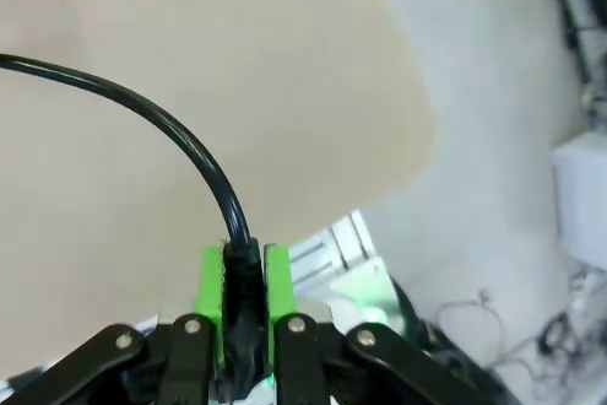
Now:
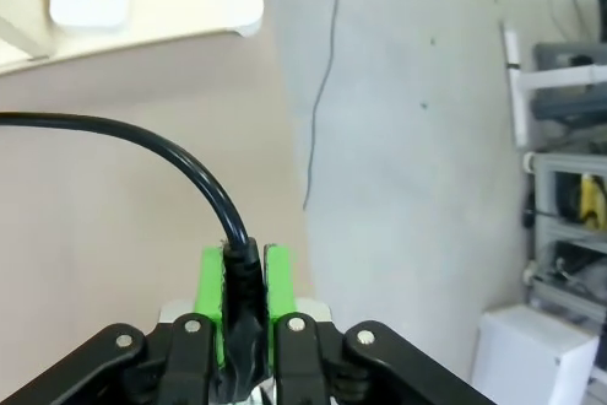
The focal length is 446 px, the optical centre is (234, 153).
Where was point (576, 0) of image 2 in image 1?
out of view
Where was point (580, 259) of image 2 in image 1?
out of view
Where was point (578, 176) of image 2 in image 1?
out of view
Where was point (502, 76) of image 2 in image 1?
out of view
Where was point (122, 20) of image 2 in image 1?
out of view
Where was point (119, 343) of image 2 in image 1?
on the gripper
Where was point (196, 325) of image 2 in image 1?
on the gripper
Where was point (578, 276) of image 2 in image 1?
out of view
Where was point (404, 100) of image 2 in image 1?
out of view
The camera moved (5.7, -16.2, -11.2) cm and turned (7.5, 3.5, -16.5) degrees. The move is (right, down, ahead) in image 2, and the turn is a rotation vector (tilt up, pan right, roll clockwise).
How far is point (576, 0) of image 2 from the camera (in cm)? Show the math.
Same point in image 1: out of view, so can't triangulate
Depth ≈ 167.6 cm
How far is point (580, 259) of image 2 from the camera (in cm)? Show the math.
Same point in image 1: out of view, so can't triangulate
Depth ≈ 134.9 cm
